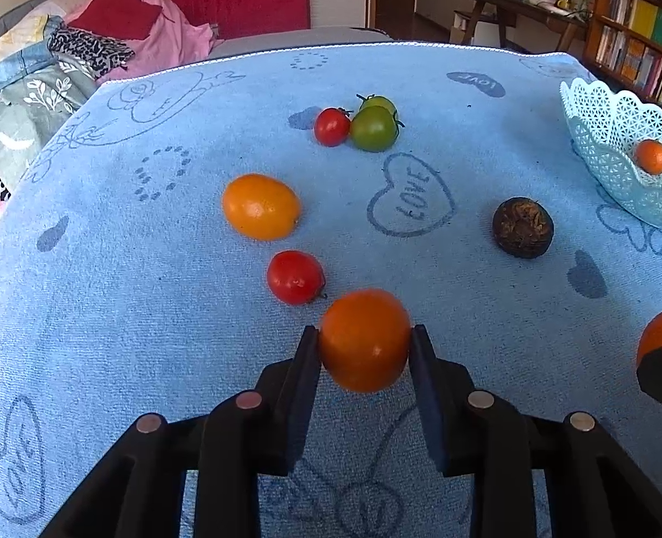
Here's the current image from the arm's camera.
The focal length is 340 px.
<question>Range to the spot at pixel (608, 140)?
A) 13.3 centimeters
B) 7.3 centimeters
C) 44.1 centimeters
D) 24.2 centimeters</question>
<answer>D</answer>
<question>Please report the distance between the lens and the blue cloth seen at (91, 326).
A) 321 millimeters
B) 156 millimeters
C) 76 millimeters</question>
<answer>B</answer>
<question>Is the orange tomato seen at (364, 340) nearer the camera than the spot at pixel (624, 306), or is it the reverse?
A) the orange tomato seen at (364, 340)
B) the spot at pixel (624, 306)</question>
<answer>A</answer>
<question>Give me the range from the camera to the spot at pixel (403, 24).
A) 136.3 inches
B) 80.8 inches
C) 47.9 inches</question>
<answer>A</answer>
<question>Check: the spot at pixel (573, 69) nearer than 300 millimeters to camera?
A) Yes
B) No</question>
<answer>B</answer>
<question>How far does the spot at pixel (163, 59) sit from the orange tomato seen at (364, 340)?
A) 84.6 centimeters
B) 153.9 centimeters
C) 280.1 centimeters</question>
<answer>B</answer>
